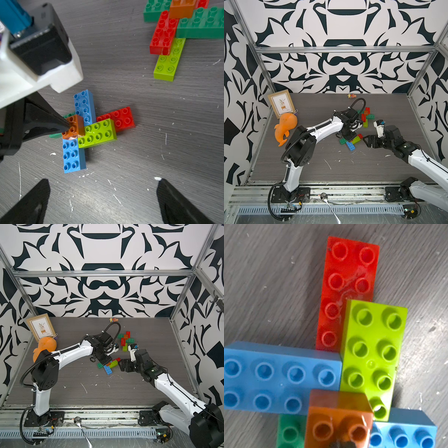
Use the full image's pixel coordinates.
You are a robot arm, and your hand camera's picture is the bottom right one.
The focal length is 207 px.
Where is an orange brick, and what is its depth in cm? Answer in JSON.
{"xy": [337, 408], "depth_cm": 9.6}
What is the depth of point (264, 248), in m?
0.136
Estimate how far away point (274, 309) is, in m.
0.143
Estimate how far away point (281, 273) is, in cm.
13.9
